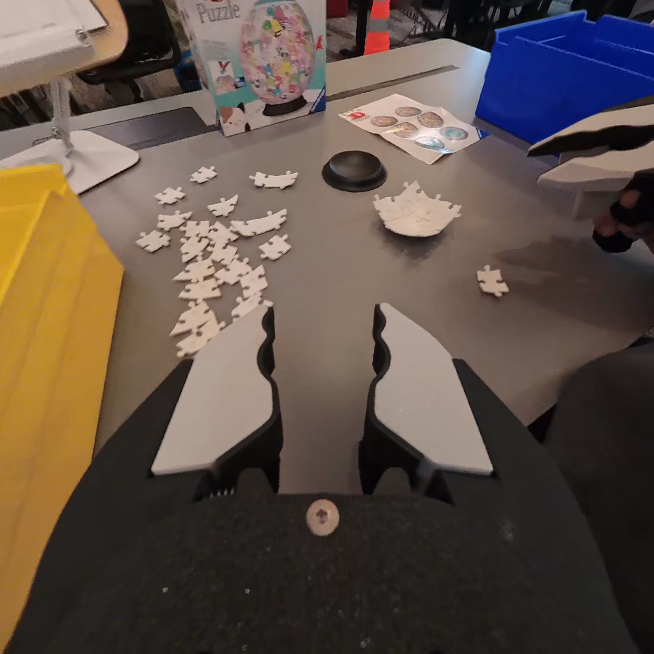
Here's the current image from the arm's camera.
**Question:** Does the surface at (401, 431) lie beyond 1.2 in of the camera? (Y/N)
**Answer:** Y

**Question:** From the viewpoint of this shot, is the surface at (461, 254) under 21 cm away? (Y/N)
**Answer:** N

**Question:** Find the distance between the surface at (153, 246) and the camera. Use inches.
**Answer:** 12.1 in

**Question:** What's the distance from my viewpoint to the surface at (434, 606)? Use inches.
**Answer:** 1.6 in

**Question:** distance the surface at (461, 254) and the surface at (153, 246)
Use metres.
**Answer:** 0.341 m

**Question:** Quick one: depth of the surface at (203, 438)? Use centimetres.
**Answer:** 6.6 cm

